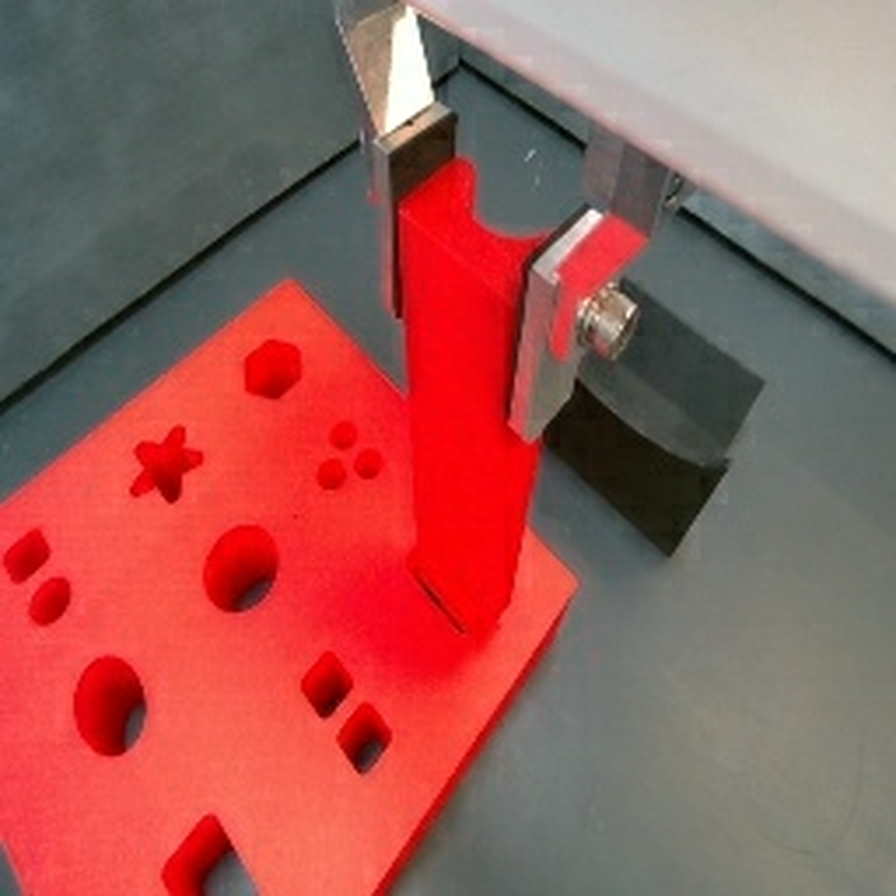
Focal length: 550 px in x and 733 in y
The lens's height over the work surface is 0.290 m.
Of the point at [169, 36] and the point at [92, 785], the point at [169, 36] is higher.
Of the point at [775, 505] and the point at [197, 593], the point at [775, 505] is lower.
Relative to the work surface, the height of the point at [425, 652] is 0.048 m.
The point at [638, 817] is 0.000 m above the work surface.
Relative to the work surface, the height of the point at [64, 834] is 0.049 m.
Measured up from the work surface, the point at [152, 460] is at 0.039 m.
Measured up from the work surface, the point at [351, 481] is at 0.048 m.
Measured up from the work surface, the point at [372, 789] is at 0.048 m.
